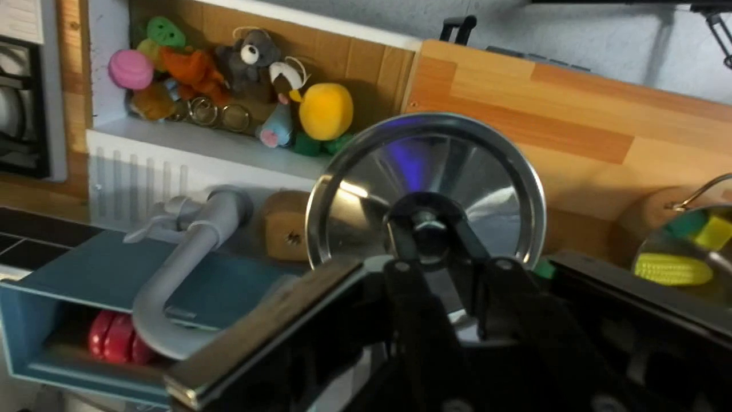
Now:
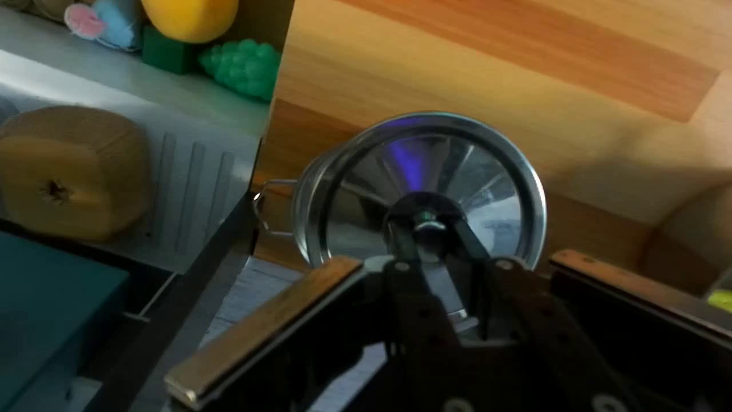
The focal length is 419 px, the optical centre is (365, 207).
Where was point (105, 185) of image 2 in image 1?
hidden
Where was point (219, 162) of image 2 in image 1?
hidden
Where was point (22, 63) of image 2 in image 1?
[251, 169]
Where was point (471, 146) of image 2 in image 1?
moved
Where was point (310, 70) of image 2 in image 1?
hidden
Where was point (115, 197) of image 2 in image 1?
hidden
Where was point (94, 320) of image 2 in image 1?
hidden
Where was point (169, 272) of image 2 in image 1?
hidden
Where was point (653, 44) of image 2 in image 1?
[596, 127]
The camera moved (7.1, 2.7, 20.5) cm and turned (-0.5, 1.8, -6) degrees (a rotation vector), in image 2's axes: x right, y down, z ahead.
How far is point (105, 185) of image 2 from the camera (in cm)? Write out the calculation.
Match in image 1: hidden, so can't triangulate
Depth by eye: about 22.0 cm
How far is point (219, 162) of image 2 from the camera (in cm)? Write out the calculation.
Match in image 1: hidden, so can't triangulate
Depth by eye: about 26.4 cm
